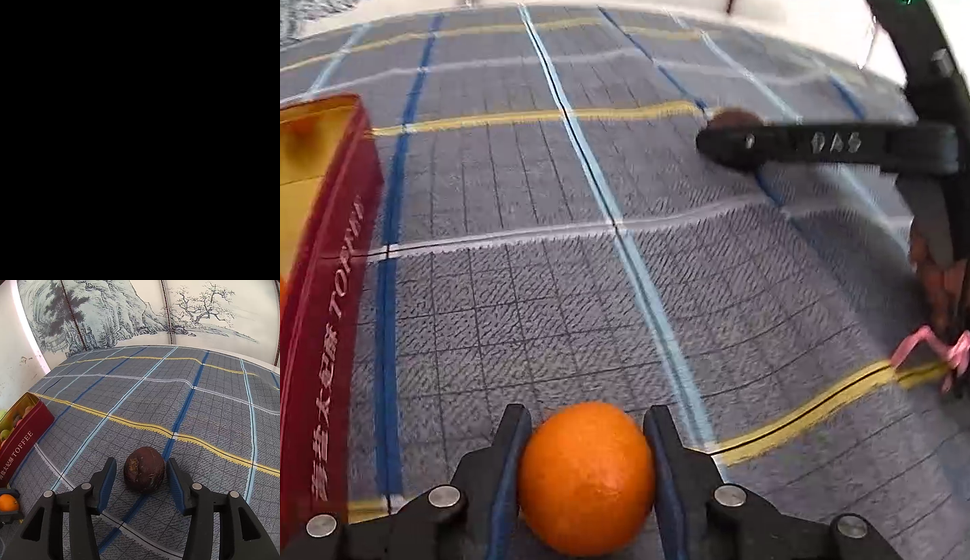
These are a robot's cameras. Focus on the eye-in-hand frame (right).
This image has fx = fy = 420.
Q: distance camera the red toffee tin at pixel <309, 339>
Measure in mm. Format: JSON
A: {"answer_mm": 92}
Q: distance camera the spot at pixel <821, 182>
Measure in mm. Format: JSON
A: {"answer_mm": 257}
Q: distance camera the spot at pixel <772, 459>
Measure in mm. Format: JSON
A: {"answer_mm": 128}
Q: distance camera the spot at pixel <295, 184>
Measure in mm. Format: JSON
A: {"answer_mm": 176}
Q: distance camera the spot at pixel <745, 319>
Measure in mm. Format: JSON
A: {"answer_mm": 166}
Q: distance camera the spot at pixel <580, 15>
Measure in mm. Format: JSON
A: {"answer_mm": 432}
